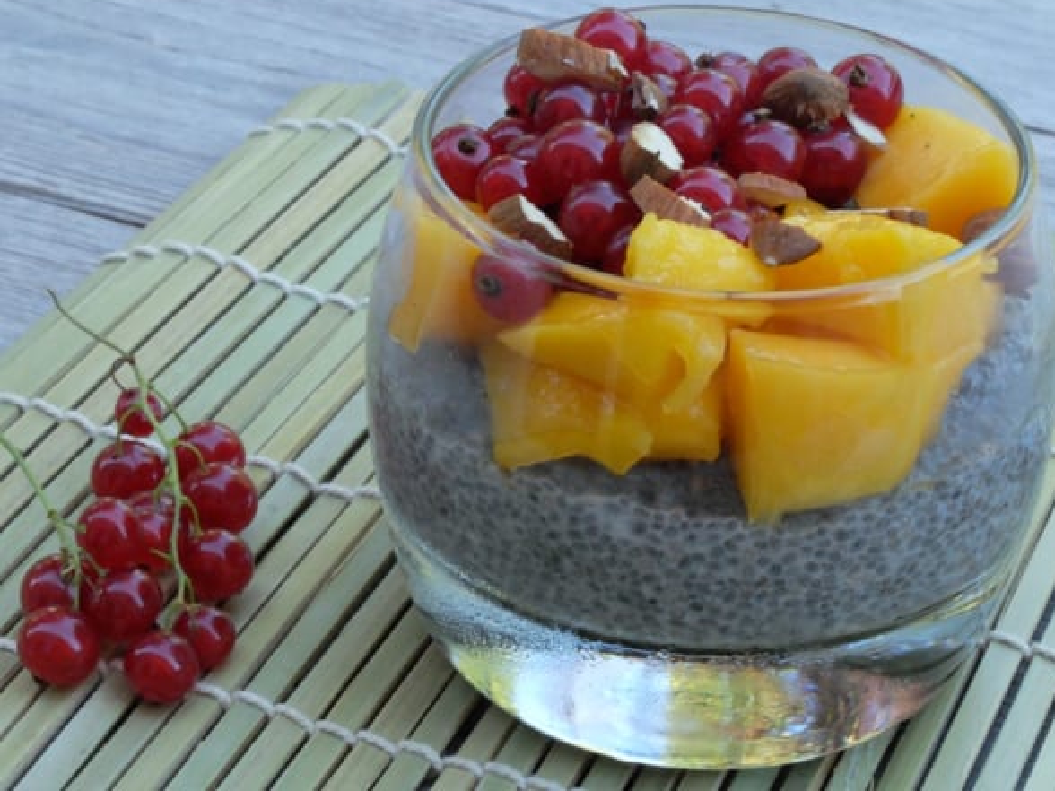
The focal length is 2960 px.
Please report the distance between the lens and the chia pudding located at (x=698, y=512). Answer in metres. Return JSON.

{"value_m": 0.357}

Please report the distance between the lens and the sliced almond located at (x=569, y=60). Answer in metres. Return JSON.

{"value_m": 0.378}

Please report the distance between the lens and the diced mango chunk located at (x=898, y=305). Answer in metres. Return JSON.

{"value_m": 0.348}

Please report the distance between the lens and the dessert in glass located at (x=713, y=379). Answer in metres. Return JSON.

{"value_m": 0.345}

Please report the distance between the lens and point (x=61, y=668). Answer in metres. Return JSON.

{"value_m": 0.399}

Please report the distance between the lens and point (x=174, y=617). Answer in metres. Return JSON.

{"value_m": 0.407}

